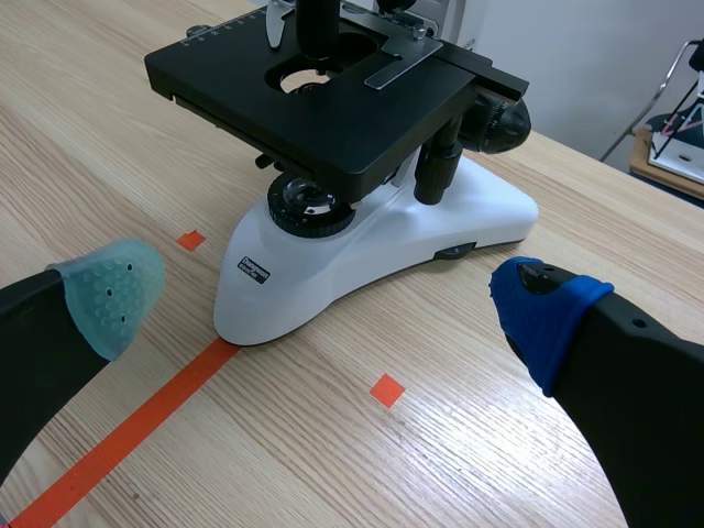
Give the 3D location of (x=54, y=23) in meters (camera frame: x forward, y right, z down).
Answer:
(0.594, -0.426, -0.334)

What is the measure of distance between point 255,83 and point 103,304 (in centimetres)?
15.6

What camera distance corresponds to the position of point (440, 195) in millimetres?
307

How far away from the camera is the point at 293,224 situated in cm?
29.5

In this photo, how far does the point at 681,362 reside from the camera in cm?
6.4

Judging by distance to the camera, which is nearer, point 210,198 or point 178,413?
point 178,413

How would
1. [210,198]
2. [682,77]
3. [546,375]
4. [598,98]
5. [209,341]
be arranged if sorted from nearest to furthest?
[546,375], [209,341], [210,198], [682,77], [598,98]

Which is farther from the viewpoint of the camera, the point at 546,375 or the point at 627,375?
the point at 546,375

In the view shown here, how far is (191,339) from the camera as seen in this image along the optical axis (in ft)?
1.072

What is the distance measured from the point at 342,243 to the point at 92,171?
11.40 inches

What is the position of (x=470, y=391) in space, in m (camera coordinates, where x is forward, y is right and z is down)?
(0.323, 0.084, 0.097)

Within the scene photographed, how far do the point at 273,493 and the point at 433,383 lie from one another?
0.442 ft

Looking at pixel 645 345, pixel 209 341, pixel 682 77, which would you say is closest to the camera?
pixel 645 345

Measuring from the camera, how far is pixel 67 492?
25.7 centimetres

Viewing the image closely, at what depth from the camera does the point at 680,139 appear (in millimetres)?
994

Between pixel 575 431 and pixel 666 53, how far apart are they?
1195mm

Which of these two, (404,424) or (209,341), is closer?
(404,424)

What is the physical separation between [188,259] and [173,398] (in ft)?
0.407

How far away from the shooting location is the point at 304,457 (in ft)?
0.929

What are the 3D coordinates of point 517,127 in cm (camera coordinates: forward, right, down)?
(30.7, 11.4, -9.7)

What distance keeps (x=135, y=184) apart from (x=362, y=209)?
24.4 cm

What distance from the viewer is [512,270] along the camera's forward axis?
0.364ft

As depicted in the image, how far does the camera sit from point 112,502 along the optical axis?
256 mm
